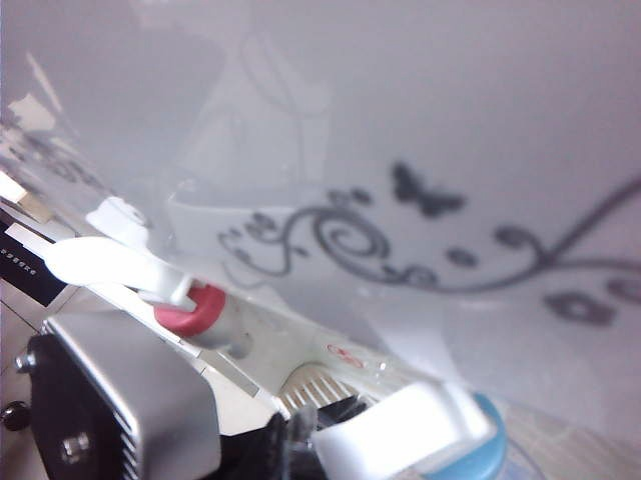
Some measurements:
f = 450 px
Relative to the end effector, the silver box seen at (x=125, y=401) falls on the left.
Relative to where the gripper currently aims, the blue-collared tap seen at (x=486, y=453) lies five centimetres right and one centimetre down.
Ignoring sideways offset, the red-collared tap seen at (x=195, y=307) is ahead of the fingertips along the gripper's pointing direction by six centimetres.
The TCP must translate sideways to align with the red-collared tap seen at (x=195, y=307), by four centimetres left.
